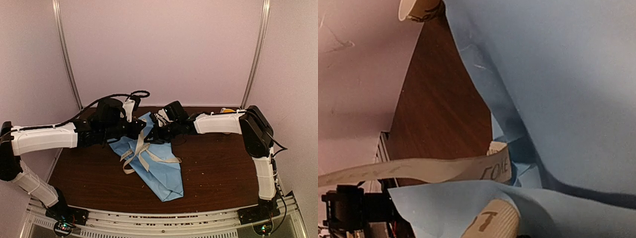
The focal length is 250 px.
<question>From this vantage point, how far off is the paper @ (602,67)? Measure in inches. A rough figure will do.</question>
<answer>2 inches</answer>
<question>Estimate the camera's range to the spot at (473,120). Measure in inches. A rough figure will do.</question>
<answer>12 inches</answer>
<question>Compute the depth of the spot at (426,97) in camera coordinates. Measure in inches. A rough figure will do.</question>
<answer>17 inches</answer>
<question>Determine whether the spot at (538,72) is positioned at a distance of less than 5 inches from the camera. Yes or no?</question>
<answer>yes</answer>
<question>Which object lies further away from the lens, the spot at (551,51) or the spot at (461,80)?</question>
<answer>the spot at (461,80)</answer>
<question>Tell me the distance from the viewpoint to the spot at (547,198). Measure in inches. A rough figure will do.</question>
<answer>3 inches</answer>
